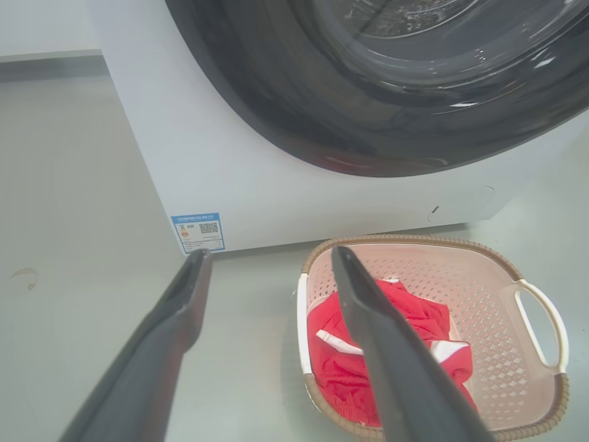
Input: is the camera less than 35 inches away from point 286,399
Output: Yep.
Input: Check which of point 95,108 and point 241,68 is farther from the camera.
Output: Point 95,108 is further.
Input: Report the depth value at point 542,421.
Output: Close to 11.8 inches.
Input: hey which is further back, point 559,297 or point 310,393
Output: Looks like point 559,297.
